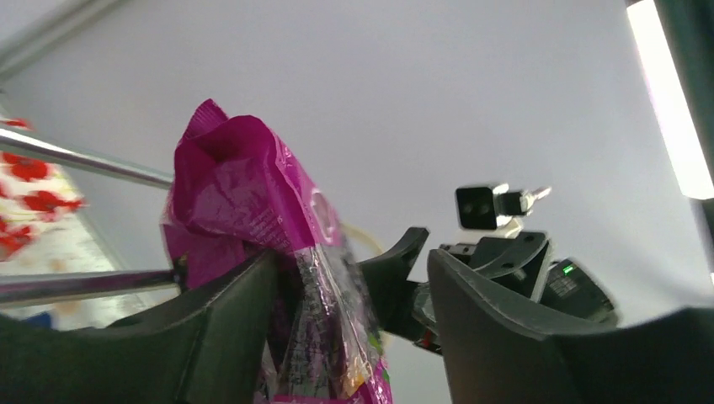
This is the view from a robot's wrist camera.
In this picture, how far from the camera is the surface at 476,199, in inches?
Somewhere near 13.0 in.
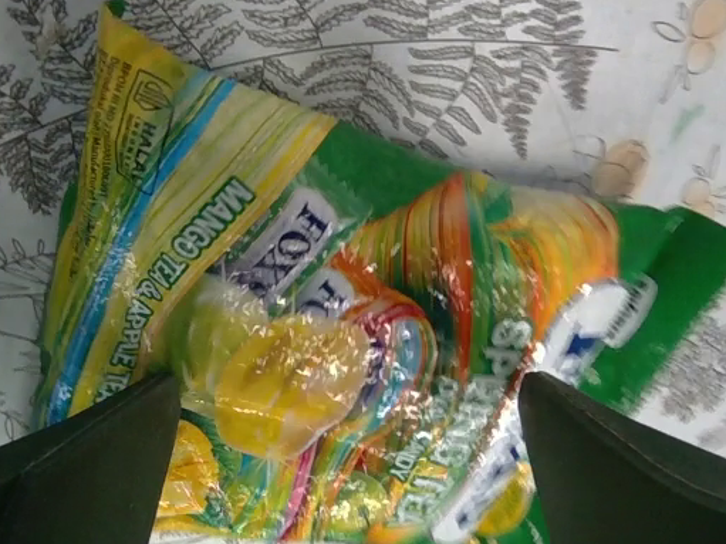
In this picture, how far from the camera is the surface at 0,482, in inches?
Somewhere near 3.0 in.
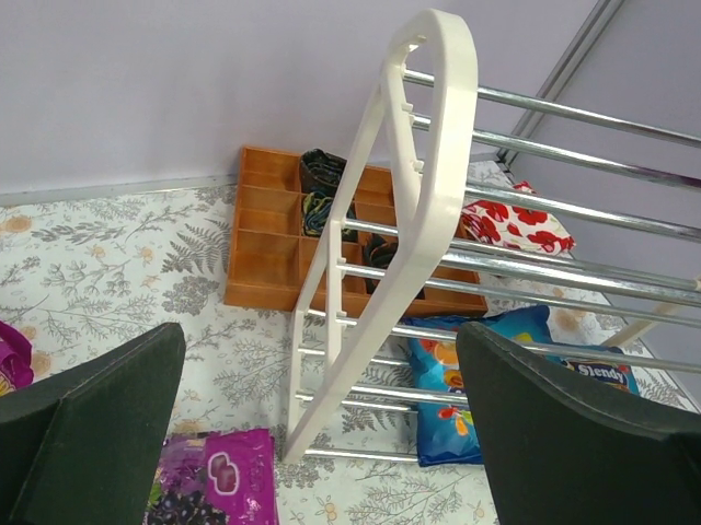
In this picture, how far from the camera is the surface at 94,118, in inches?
Somewhere near 22.7 in.
